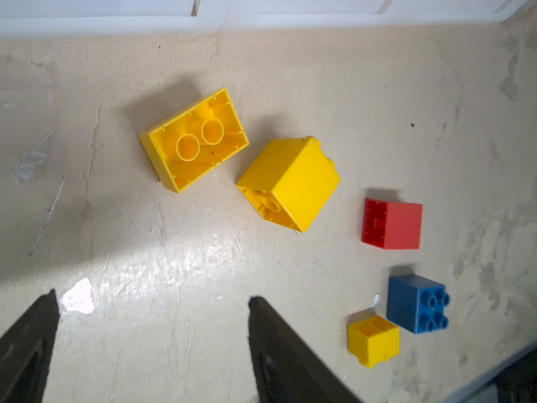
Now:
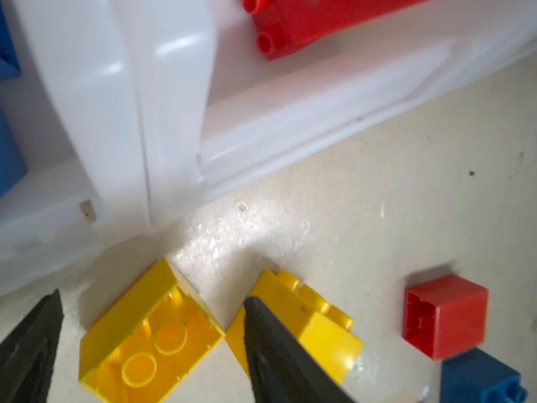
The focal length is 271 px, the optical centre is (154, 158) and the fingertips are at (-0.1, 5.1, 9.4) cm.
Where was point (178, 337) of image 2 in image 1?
[217, 133]
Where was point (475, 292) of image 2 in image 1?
[413, 205]
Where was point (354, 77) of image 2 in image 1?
out of view
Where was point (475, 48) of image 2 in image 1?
out of view
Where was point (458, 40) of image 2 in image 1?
out of view
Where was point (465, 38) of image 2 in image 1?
out of view
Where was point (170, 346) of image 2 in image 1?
[211, 138]
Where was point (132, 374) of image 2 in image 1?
[182, 149]
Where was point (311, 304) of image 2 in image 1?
[308, 140]
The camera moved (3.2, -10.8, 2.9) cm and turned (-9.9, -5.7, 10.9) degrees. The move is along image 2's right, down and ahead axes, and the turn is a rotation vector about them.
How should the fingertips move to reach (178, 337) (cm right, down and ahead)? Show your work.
Match in image 1: (217, 133)
Lens distortion: small
Without the rotation = (217, 133) rotated by (9.9, 5.7, -10.9) degrees = (238, 68)
Shift in y = 68 - 337 = -269 px
Pixels from centre = 68 - 158 = -90 px
Depth = (focal length · move down - pixels from centre · move ahead) / shift = (271 · (-10.8) - (-90) · 2.9) / (-269) = (-2926.8 - (-261)) / (-269) = -2665.8 / (-269) = 9.9 cm
Right of the camera ≈ 0.9 cm
Down from the camera ≈ 6.1 cm
From the fingertips = (right, down, depth) - fingertips = (0.9, 6.1, 9.9) - (-0.1, 5.1, 9.4) = (1.0, 1.0, 0.5) cm
Between the fingers? maybe
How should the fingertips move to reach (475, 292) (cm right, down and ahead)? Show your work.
Match in image 1: (413, 205)
Lens distortion: small
Without the rotation = (413, 205) rotated by (9.9, 5.7, -10.9) degrees = (471, 103)
Shift in y = 103 - 292 = -189 px
Pixels from centre = 103 - 158 = -55 px
Depth = (focal length · move down - pixels from centre · move ahead) / shift = (271 · (-10.8) - (-55) · 2.9) / (-189) = (-2926.8 - (-159.5)) / (-189) = -2767.3 / (-189) = 14.6 cm
Right of the camera ≈ 17.4 cm
Down from the camera ≈ 6.8 cm
From the fingertips = (right, down, depth) - fingertips = (17.4, 6.8, 14.6) - (-0.1, 5.1, 9.4) = (17.5, 1.7, 5.2) cm
Between the fingers? no
